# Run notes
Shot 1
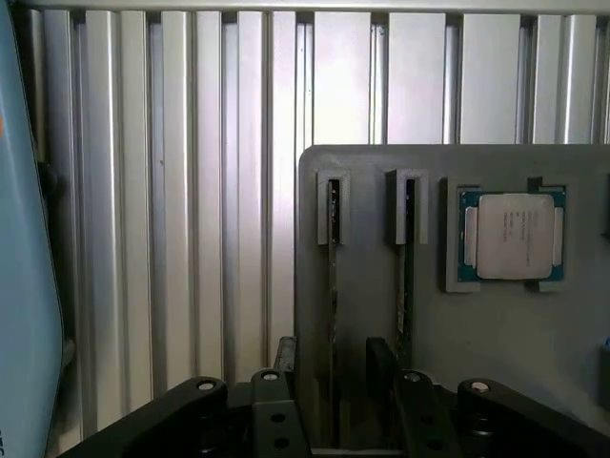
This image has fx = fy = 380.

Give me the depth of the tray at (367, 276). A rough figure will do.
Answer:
20 centimeters
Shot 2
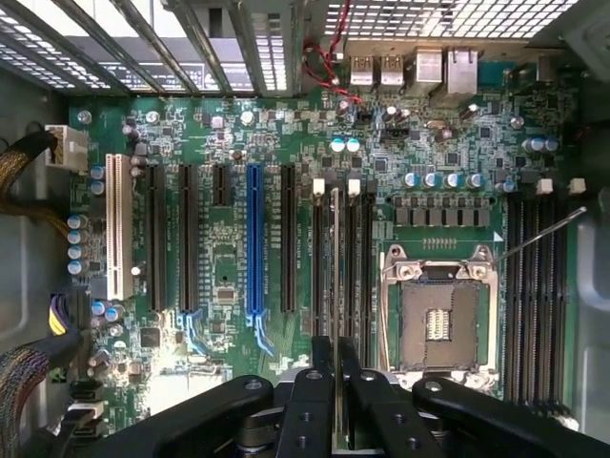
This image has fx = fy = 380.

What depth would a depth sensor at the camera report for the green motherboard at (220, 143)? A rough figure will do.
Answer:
23 centimeters
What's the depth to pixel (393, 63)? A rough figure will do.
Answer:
22 centimeters
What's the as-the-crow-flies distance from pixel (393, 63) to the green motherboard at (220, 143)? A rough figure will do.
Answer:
11 centimeters
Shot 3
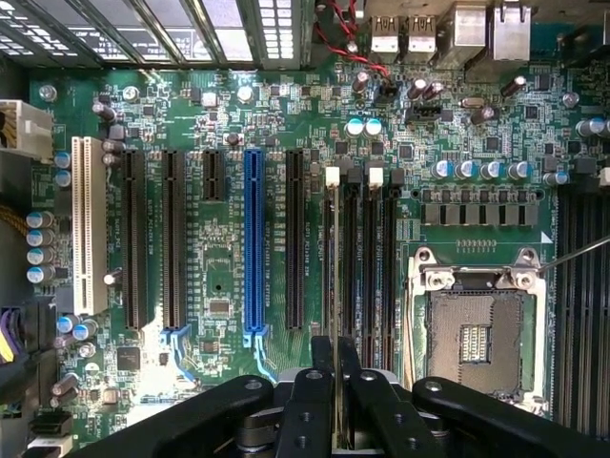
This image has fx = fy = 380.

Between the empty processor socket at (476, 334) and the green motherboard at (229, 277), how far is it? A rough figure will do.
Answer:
13 centimeters
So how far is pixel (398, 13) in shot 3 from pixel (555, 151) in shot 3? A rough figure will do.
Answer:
11 centimeters
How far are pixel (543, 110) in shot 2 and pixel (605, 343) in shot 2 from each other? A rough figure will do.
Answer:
15 centimeters
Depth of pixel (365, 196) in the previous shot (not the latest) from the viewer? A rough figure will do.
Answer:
22 centimeters
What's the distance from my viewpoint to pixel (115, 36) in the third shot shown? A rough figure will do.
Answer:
16 centimeters
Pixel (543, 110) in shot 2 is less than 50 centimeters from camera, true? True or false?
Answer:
True
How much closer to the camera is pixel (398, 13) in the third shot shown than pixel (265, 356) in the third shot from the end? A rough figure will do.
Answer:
4 centimeters
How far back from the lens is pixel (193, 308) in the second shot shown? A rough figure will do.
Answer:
23 centimeters
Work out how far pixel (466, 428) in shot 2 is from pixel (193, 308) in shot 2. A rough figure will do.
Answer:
17 centimeters
